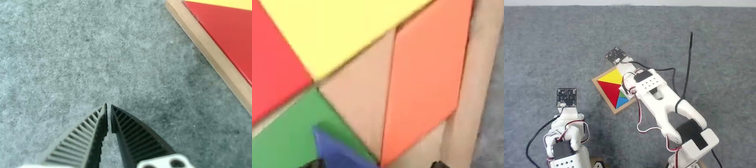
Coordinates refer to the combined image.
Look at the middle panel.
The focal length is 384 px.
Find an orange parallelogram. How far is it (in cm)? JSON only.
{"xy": [428, 70], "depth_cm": 13.9}
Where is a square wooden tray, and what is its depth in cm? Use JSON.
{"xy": [495, 35], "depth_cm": 14.1}
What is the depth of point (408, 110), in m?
0.14
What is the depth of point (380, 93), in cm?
14.0
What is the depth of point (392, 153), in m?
0.14
